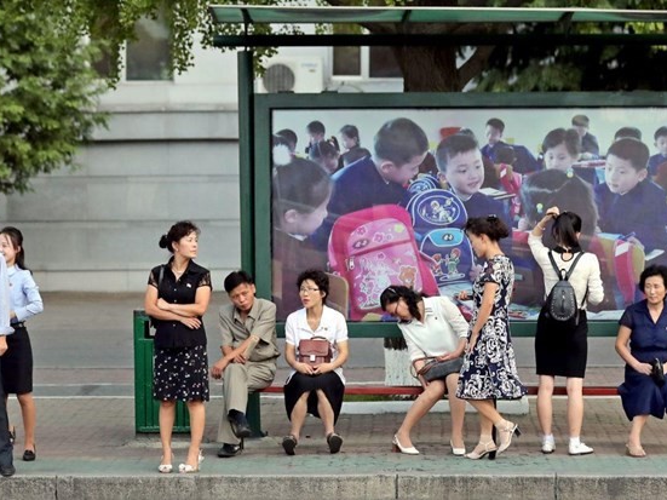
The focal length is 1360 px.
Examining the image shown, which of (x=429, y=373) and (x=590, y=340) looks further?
(x=590, y=340)

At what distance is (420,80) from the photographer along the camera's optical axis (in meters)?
12.1

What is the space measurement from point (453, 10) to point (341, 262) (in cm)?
206

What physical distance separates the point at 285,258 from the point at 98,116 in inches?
482

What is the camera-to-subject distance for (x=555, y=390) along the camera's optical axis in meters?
9.71

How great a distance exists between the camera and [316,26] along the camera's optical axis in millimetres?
14290

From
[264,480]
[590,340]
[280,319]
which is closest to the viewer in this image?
[264,480]

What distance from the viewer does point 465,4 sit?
1363 cm

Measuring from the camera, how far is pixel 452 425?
9.78 meters

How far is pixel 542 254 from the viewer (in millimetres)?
9406

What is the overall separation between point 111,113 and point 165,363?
578 inches

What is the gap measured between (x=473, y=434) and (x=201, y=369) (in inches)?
96.0

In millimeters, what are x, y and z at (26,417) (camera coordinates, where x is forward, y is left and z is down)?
(9427, 2127, 1156)

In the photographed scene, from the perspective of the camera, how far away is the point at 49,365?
15206 millimetres

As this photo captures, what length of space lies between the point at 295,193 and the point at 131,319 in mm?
10260

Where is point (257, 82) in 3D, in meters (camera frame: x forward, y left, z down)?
(24.18, 1.35, -2.97)

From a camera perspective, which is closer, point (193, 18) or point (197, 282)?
point (197, 282)

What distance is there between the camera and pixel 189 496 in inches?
339

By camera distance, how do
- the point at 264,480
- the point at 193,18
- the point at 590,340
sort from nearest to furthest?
the point at 264,480
the point at 193,18
the point at 590,340

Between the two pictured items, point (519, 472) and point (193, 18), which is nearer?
point (519, 472)

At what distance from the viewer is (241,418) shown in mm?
9340

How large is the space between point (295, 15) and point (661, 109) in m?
2.84

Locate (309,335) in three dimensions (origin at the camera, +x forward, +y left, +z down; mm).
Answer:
(9548, 170, 603)
